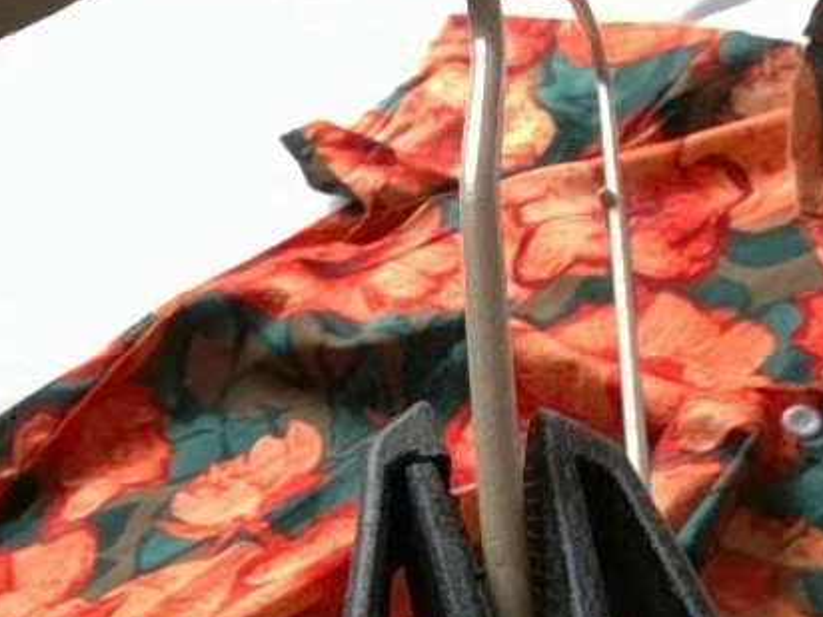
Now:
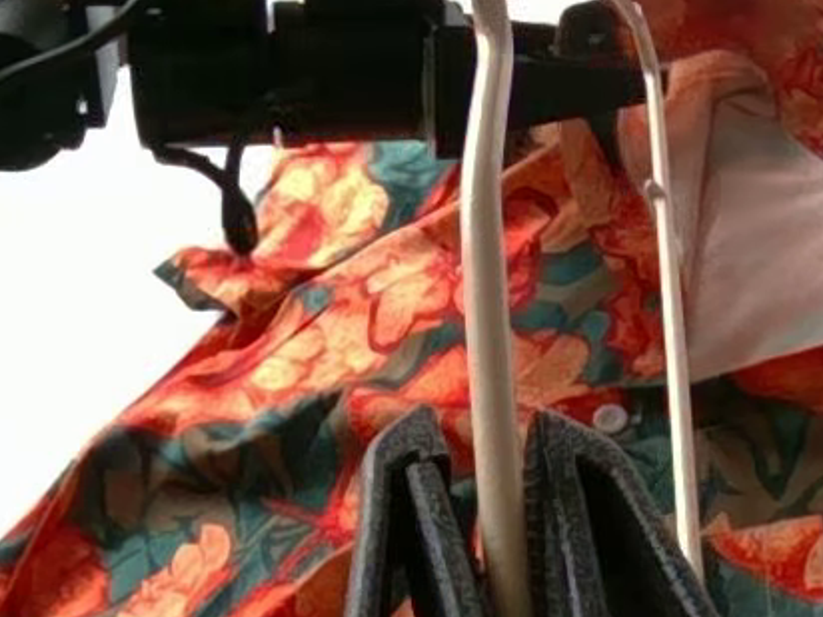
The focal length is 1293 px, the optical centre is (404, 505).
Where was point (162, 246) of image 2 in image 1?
[296, 118]
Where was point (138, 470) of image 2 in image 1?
[230, 344]
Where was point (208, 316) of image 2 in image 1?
[329, 201]
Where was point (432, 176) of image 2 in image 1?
[603, 118]
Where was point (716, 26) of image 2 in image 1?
out of view
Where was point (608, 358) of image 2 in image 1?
[795, 357]
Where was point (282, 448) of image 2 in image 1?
[405, 361]
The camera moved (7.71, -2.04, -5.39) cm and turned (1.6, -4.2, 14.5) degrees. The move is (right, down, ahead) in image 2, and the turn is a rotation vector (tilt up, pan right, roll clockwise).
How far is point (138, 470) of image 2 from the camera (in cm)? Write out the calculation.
Same point in image 1: (230, 344)
Lens distortion: small
Corrected for the turn = (230, 344) rotated by (-1.6, 4.2, -14.5) degrees = (295, 418)
Parallax in x = 295 − 138 = 157 px
Pixels from centre = 295 − 404 = -109 px
Depth = (focal length × move right − pixels from centre × move ahead) ÷ parallax = (1293 × 7.71 − (-109) × (-5.39)) ÷ 157 = (9969.03 − 587.51) ÷ 157 = 9381.52 ÷ 157 = 59.8 cm
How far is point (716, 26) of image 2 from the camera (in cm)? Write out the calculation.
Same point in image 1: out of view, so can't triangulate
Depth ≈ 53.2 cm
